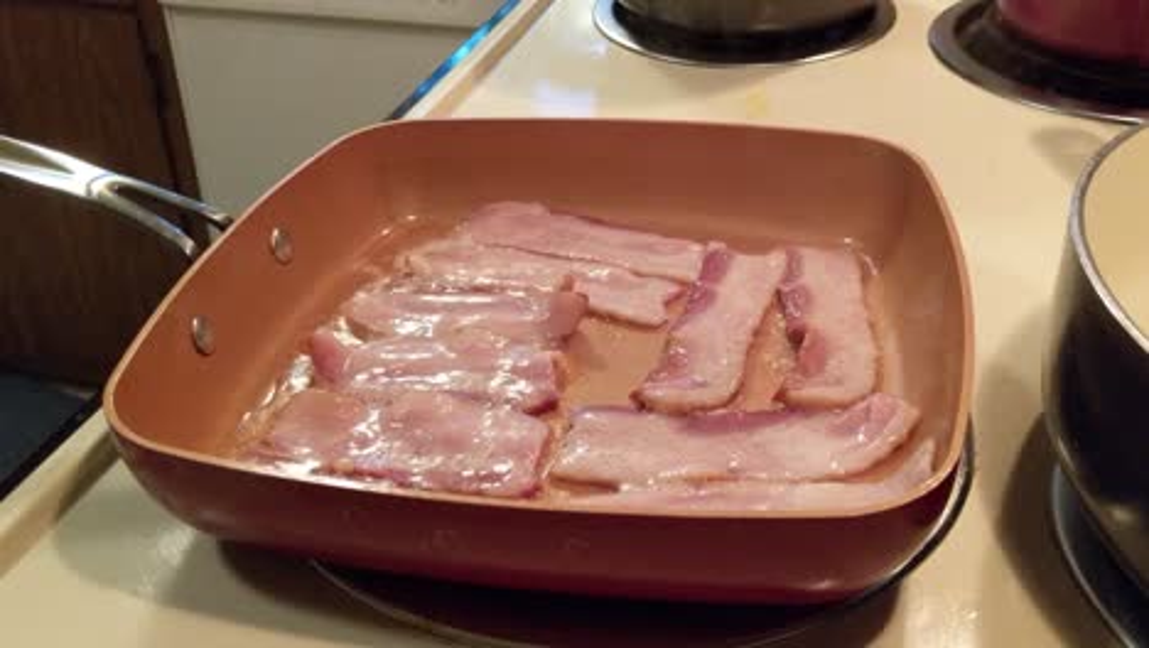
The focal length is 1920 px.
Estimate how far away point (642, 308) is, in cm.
72.1
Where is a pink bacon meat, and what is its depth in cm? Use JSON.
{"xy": [777, 492], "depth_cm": 59.8}
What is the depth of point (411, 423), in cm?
63.9
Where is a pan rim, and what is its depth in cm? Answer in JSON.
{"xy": [575, 509], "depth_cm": 53.7}
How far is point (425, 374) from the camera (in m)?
0.68
